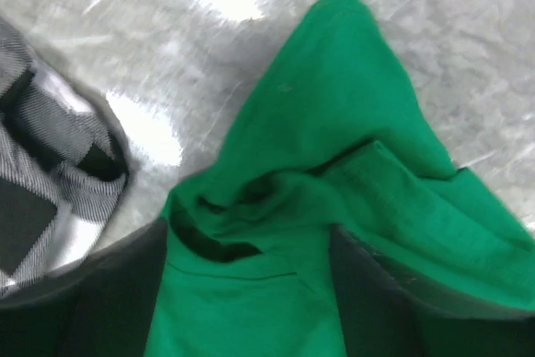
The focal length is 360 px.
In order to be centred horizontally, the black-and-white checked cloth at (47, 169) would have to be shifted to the right.
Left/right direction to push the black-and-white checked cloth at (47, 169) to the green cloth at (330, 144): right.
